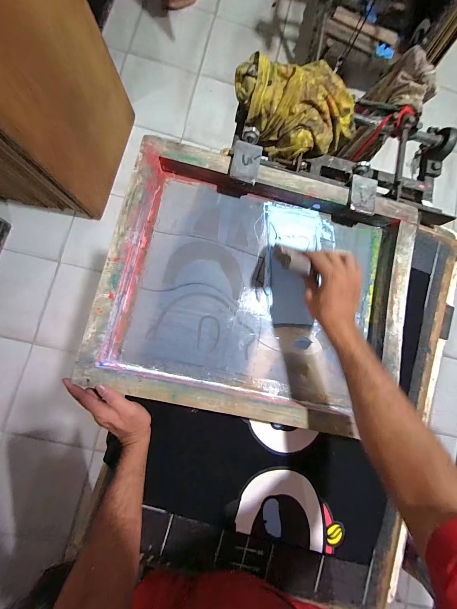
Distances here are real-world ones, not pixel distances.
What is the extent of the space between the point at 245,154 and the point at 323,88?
0.198 meters

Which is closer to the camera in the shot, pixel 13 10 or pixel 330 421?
pixel 330 421

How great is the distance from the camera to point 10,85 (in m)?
0.697

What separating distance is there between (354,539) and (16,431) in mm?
1332

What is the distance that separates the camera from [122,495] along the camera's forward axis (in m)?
0.360

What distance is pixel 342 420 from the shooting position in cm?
44.8

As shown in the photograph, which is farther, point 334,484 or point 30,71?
point 30,71

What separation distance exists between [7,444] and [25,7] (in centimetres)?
153.6

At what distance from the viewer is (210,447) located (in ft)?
1.660

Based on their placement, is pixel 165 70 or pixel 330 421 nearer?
pixel 330 421

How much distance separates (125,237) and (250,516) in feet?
1.860

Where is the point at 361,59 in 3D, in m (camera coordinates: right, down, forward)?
(0.686, -1.268, 1.302)

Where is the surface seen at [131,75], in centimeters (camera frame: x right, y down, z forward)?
(-50.3, -119.0, 130.7)

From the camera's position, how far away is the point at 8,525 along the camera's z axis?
3.652ft

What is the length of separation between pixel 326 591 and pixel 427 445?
16.41 inches

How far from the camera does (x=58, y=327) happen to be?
1.190 m

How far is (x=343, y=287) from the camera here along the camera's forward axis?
37.8cm

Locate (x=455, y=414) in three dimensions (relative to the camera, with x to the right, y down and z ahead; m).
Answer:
(1.219, 0.589, 1.351)

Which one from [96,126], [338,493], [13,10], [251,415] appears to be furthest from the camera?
[96,126]

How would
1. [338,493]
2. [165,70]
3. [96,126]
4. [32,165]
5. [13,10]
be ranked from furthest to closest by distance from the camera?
[165,70] → [96,126] → [32,165] → [13,10] → [338,493]

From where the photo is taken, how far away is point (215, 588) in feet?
1.431

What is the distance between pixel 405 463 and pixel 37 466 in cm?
146.5

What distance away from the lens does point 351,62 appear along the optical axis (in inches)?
53.22
